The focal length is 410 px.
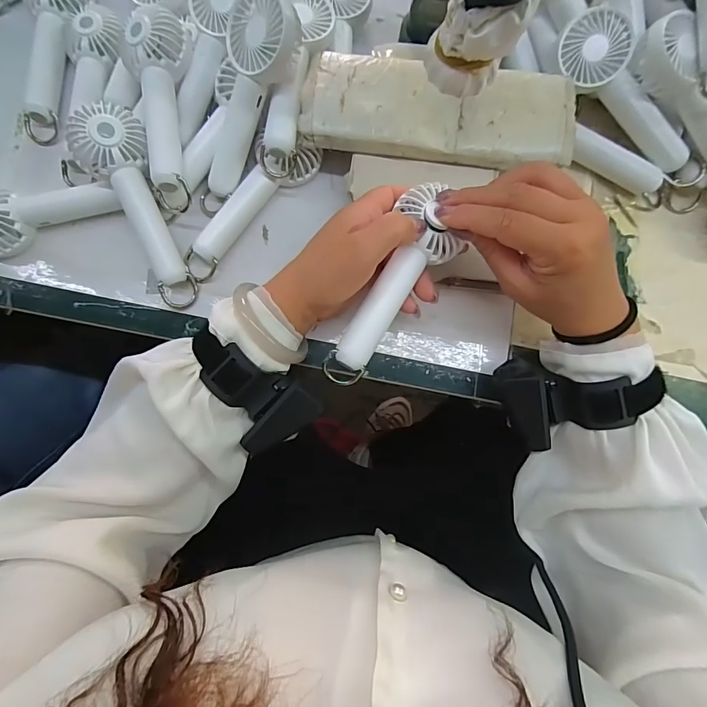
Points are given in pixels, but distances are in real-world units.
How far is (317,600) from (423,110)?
1.144ft

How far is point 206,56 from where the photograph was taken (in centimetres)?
31.8

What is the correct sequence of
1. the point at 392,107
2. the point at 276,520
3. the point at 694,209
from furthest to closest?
1. the point at 276,520
2. the point at 694,209
3. the point at 392,107

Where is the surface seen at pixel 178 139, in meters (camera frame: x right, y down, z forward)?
(-0.144, -0.177, 0.318)

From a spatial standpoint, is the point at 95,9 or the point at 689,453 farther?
the point at 95,9

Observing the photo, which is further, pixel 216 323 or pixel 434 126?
pixel 434 126

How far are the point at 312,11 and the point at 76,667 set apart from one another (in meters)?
0.448

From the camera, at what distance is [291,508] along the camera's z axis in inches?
19.24

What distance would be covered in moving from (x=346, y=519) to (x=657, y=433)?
1.174 ft

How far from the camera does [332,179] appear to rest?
1.174 feet

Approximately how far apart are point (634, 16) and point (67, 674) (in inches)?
21.81

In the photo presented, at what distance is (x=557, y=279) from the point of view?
0.251 meters

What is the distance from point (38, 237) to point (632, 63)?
20.33 inches

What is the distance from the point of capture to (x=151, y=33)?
0.297m

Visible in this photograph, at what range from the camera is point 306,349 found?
1.039 feet

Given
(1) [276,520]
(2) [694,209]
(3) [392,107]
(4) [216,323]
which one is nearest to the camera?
(4) [216,323]

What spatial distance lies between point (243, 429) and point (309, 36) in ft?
1.047

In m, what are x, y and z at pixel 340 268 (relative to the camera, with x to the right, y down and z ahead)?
(-0.009, -0.055, 0.256)

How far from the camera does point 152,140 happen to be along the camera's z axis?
306mm

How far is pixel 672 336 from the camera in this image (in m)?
0.356

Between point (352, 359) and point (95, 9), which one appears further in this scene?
point (95, 9)

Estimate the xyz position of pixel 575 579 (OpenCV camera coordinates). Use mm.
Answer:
(169, 172, 332)

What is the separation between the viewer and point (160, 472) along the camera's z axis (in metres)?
0.289
